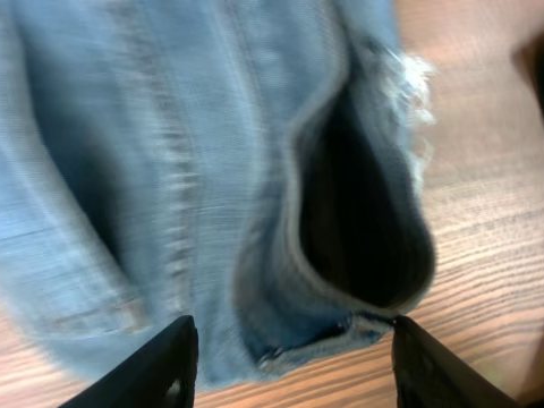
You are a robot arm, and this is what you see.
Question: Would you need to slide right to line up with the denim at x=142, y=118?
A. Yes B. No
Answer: B

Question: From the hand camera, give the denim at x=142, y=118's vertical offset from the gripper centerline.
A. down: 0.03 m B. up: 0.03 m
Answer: B

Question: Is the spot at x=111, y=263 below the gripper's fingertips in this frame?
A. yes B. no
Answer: B

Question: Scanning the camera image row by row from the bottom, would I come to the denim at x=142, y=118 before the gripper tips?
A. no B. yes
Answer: A

